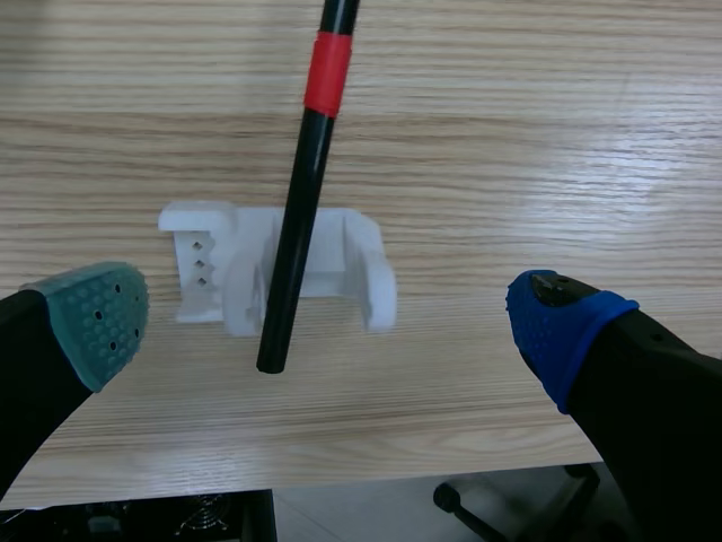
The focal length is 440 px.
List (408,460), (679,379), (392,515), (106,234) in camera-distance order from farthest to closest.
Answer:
(392,515)
(408,460)
(106,234)
(679,379)

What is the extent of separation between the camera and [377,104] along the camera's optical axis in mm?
180

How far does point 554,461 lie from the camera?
273 millimetres

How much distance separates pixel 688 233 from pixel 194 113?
240 millimetres

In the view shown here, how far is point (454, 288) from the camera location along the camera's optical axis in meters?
0.218

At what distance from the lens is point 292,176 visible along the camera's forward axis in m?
0.159

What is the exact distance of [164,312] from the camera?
0.205 meters

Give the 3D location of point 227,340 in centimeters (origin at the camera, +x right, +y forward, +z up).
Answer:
(-6.9, 21.5, -3.5)

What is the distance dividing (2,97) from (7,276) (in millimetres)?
75

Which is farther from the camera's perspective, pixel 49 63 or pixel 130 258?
pixel 130 258

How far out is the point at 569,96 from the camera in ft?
0.615

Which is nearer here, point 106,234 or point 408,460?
point 106,234

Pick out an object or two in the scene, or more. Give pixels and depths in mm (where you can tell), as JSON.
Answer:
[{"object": "rod", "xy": [296, 226], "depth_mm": 162}, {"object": "small white holder", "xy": [355, 265], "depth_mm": 173}, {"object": "red band", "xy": [327, 73]}]

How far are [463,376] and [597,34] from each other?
17.2cm

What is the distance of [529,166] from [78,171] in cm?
19.1

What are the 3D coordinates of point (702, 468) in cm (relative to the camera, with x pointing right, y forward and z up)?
(4.5, 5.9, -2.7)

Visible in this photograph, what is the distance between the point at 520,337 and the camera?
0.348 ft

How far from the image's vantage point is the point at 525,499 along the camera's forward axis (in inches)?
49.34
